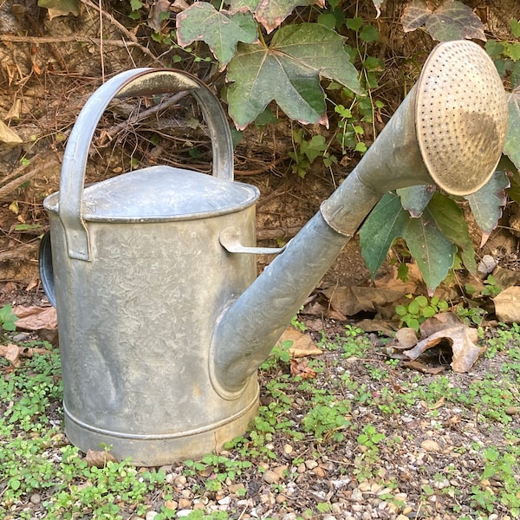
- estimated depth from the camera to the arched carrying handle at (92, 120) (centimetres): 91.7
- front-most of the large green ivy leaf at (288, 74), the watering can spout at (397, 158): watering can spout
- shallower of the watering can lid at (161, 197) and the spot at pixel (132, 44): watering can lid at (161, 197)
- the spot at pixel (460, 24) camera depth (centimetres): 115.1
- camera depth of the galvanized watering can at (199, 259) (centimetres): 96.2
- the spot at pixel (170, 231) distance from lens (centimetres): 94.2
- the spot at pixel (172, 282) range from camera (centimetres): 95.5
